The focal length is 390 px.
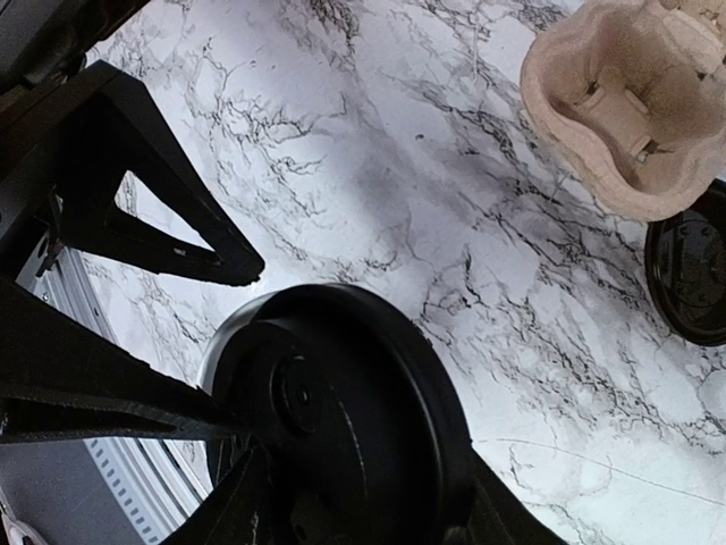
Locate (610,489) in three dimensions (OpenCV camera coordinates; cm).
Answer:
(15.1, 12.9, 17.0)

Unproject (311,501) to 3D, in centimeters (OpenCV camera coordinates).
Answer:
(-1.0, 5.4, 8.1)

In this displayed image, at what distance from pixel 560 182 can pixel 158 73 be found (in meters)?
0.34

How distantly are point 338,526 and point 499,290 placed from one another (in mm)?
158

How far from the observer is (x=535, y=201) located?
19.8cm

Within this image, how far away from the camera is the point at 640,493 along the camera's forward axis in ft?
0.54

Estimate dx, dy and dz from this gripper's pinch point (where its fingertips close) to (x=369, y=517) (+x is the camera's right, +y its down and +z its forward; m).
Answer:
(0.002, -0.002, -0.026)

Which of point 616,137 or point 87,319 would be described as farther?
point 87,319

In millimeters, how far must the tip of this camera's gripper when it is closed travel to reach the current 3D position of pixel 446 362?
124

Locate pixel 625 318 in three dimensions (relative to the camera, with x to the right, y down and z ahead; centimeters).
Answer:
(14.9, 2.7, 17.8)

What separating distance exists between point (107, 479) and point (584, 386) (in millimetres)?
407

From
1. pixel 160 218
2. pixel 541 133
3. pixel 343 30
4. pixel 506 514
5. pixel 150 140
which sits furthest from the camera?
pixel 160 218

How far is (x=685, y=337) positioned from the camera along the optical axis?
148 mm

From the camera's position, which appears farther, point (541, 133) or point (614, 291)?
point (614, 291)

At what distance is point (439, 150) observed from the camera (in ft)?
0.71

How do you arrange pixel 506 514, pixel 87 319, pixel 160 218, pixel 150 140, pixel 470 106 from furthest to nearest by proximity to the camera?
pixel 87 319
pixel 160 218
pixel 470 106
pixel 150 140
pixel 506 514

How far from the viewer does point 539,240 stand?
0.20m

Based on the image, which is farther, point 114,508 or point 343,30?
point 114,508

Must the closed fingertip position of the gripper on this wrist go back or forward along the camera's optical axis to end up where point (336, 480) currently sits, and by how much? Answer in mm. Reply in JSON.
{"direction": "back", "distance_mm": 19}

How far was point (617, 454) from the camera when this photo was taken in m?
0.17

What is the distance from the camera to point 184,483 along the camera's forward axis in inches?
10.25

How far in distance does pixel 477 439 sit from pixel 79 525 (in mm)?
449

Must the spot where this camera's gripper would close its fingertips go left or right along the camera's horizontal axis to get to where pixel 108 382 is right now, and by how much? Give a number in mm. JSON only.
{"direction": "left", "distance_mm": 48}

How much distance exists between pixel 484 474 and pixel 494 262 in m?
0.14

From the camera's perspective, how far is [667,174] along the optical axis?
13.9 centimetres

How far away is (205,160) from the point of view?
26.7 centimetres

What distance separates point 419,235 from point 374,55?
125 mm
